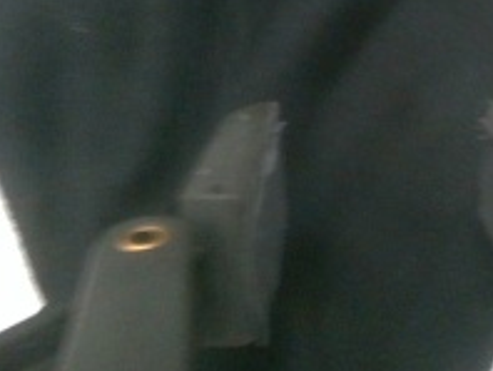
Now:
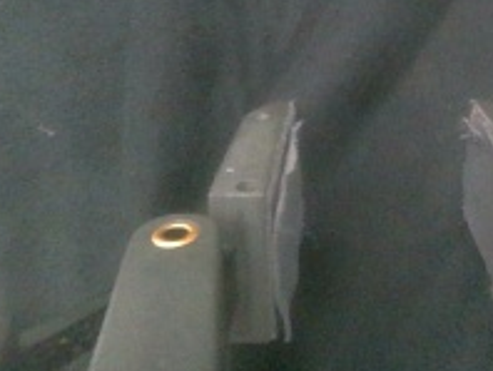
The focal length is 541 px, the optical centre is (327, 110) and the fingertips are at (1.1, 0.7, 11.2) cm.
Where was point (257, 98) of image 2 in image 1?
[256, 18]
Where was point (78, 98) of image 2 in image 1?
[105, 5]
